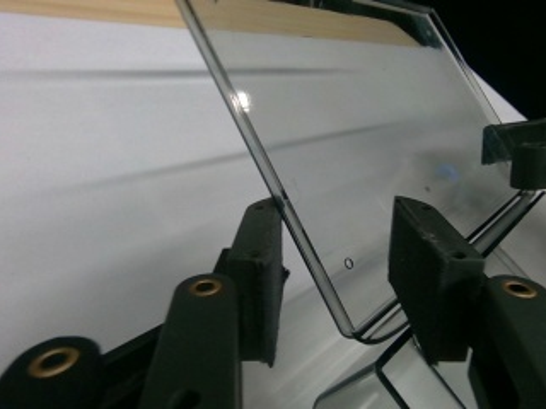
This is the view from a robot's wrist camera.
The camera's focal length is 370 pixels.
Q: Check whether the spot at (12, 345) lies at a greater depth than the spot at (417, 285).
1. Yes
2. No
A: 1
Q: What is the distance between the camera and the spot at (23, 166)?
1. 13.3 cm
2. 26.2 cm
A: 1
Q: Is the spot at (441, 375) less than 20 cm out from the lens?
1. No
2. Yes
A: 2
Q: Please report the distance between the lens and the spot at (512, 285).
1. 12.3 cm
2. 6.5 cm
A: 2
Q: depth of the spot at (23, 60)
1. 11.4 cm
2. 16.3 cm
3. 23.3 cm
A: 2
